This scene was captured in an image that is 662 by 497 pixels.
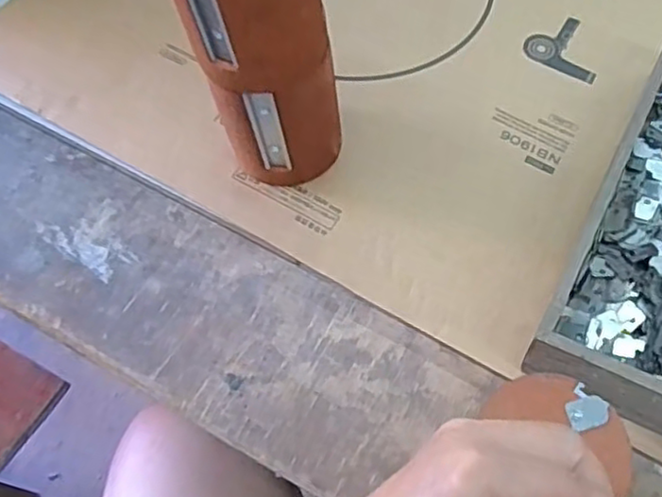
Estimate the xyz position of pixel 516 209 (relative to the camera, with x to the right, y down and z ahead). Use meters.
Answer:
(0.135, -0.028, 0.470)

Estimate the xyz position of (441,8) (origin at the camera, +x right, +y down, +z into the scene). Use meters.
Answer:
(0.097, -0.201, 0.562)

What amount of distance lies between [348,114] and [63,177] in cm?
21.6

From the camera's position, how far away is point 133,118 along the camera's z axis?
0.537 metres

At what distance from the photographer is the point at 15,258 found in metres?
0.505

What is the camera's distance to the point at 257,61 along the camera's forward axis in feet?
1.265

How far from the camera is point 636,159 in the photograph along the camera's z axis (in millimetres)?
458

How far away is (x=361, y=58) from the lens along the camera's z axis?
1.723 feet

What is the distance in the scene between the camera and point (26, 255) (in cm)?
50.4

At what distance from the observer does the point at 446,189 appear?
1.578 ft

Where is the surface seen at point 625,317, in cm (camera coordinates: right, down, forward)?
(18.4, 4.3, 39.3)

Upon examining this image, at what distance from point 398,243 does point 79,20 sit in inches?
12.90

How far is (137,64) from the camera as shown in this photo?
56.5 centimetres

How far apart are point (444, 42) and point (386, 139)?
0.365 ft

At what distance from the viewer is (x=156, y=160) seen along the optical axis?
20.01 inches

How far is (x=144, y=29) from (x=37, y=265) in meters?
0.208
